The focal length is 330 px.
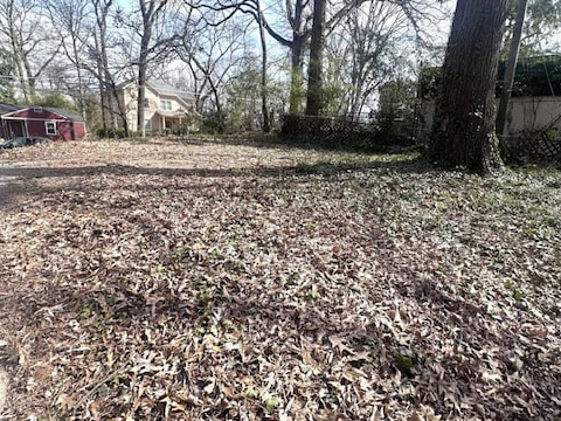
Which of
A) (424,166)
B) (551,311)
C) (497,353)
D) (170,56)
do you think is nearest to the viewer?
(497,353)

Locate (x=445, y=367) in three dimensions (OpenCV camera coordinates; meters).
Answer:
(0.83, 0.79, 1.65)

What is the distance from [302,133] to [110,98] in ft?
47.9

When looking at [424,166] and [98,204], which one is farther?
[424,166]

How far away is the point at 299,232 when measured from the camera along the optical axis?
3.03m

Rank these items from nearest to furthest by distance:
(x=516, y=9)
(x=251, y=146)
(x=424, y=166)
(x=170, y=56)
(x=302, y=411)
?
1. (x=302, y=411)
2. (x=424, y=166)
3. (x=516, y=9)
4. (x=251, y=146)
5. (x=170, y=56)

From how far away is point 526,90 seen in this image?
909 centimetres

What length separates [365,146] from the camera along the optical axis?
10.0 meters

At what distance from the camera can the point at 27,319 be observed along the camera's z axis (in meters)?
1.96

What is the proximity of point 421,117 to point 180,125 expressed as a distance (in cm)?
1361

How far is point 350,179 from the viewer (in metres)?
4.76

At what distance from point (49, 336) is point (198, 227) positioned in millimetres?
1407

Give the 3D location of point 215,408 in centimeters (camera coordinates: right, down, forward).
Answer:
(-27, 84, 141)

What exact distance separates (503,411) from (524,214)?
280 centimetres

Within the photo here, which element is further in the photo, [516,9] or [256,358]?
[516,9]

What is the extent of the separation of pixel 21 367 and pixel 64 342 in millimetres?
195

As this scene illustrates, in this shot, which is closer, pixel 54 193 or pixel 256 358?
pixel 256 358

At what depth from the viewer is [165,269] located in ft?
7.63

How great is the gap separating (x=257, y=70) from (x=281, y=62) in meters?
1.36

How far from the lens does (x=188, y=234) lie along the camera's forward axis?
287 cm

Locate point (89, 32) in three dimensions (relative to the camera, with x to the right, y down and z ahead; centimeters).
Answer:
(-982, -918, 1718)

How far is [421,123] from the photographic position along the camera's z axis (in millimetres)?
10124

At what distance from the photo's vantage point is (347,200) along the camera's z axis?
12.8 feet
